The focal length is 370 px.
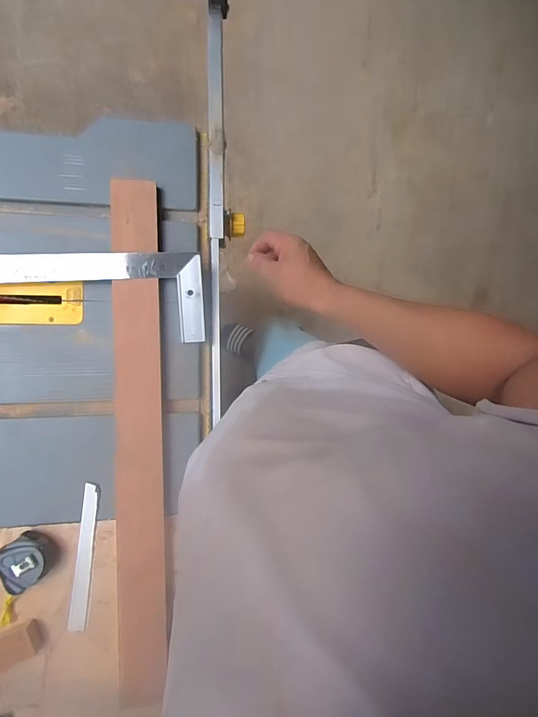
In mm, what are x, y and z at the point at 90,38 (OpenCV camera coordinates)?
(-668, -1202, 1401)

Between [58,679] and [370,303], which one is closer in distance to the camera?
[370,303]

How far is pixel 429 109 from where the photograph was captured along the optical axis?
4.807ft

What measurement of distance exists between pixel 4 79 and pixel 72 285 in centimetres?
142.7

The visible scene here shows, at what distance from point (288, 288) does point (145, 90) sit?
144.6cm

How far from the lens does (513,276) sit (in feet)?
4.839

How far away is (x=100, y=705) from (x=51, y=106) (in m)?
1.785

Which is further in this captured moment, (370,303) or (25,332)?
(25,332)

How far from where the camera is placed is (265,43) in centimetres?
141.1

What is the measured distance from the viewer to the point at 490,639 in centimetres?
13.9

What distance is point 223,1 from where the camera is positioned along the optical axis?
618 millimetres

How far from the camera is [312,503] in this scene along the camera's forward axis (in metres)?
0.231

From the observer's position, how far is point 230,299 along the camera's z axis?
147.8cm

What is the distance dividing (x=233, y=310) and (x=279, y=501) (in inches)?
50.28

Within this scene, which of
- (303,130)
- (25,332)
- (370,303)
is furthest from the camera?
(303,130)

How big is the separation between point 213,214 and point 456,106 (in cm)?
143.4

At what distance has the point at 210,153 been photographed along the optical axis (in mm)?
609

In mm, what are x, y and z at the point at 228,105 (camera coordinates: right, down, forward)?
(-153, -950, 1401)

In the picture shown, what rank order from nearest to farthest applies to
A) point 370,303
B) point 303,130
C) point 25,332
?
point 370,303
point 25,332
point 303,130

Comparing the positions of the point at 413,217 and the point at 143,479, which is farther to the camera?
the point at 413,217

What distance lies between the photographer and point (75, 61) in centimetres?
141.2

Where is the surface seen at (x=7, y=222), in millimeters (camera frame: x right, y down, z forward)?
(-386, -200, 550)

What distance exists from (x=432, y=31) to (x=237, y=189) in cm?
99.5
